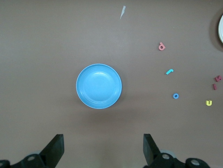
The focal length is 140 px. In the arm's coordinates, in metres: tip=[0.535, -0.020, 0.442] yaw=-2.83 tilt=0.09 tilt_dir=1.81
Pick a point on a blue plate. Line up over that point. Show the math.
Blue plate: pixel (99, 85)
Spot straight below the gripper: (110, 81)
Error right in the image: about -0.053 m
Error up in the image: about -0.018 m
Image right, in the arm's axes = (cos(yaw), sin(yaw)) = (cos(-2.83), sin(-2.83)) = (-0.952, -0.307)
Image up, in the arm's axes = (-sin(yaw), cos(yaw)) = (0.307, -0.952)
Move = error right * image right + error up * image up = -0.053 * (-0.952, -0.307) + (-0.018) * (0.307, -0.952) = (0.045, 0.033) m
New position = tip + move = (0.535, -0.020) + (0.045, 0.033) = (0.580, 0.013) m
Distance to move = sqrt(0.045^2 + 0.033^2) = 0.056 m
Lined up before the move (within 0.02 m)? 0.056 >= 0.02, so no
